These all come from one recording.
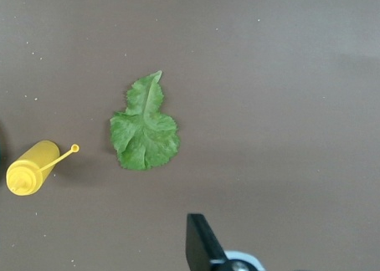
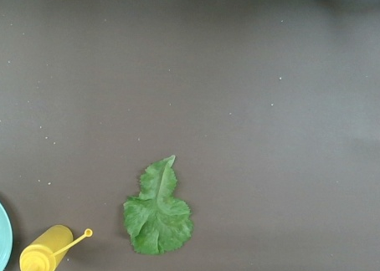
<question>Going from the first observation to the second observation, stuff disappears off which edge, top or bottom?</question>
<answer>bottom</answer>
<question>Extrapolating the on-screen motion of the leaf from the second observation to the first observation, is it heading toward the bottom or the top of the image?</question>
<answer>the top</answer>
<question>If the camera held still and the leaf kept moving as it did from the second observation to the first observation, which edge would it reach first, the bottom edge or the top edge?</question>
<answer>the top edge</answer>
